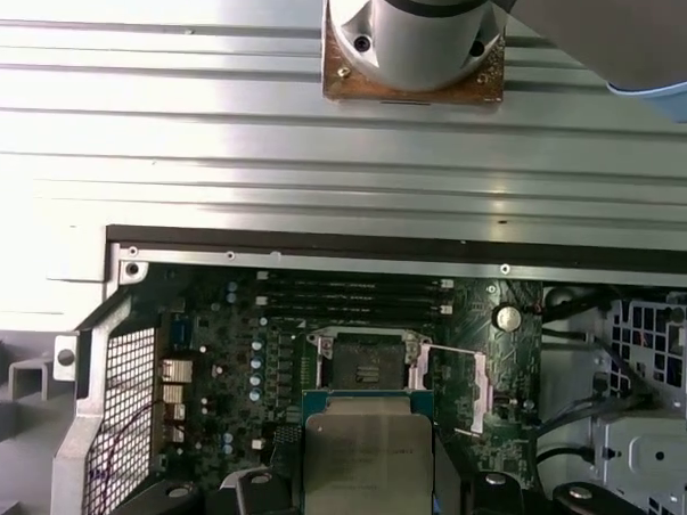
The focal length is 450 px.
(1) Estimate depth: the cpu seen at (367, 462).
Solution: About 0.148 m
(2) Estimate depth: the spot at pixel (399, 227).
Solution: About 0.229 m
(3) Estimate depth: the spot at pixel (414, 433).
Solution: About 0.149 m
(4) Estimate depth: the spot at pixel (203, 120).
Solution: About 0.405 m
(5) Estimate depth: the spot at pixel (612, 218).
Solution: About 0.402 m
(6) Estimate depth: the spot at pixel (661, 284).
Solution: About 0.225 m
